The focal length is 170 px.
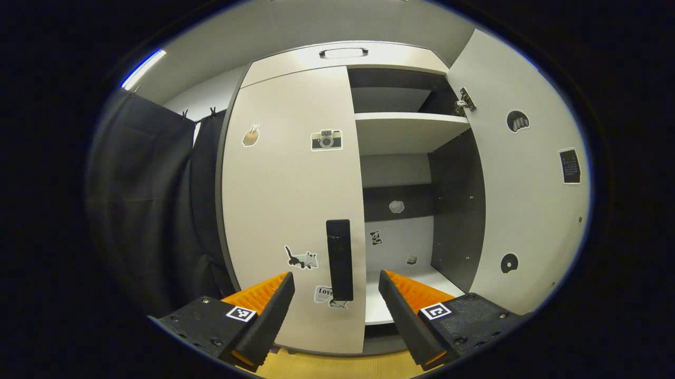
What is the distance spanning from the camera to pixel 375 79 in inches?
12.11

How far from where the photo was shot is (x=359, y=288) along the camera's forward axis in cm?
23.2

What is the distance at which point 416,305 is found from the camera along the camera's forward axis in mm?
77

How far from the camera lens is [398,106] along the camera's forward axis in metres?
0.454

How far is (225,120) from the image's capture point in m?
0.276

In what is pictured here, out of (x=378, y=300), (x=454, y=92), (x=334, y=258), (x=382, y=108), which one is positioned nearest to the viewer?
(x=334, y=258)

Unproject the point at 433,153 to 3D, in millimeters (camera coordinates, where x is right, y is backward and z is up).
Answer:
(311, -454, 141)

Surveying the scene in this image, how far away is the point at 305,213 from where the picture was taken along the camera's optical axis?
0.251m

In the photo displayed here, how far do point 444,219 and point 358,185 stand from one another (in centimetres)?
34.9

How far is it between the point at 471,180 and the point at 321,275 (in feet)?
1.209

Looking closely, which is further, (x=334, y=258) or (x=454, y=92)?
(x=454, y=92)

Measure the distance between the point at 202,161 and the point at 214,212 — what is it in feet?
1.152

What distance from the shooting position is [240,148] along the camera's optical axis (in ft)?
0.886

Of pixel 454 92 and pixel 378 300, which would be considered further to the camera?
pixel 378 300

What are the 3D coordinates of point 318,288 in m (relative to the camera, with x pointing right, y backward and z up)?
(-0.028, -0.242, -0.184)

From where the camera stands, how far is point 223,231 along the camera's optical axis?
26.4 centimetres

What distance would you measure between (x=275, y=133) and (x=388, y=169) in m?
0.381

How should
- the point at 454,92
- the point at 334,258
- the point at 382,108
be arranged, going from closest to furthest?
1. the point at 334,258
2. the point at 454,92
3. the point at 382,108

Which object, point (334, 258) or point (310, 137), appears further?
point (310, 137)

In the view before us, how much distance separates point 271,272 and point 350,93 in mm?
392

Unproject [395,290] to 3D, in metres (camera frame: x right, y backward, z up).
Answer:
(0.045, -0.101, -0.084)

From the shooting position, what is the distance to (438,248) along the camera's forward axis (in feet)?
1.439

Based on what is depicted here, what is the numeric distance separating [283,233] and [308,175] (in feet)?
0.367
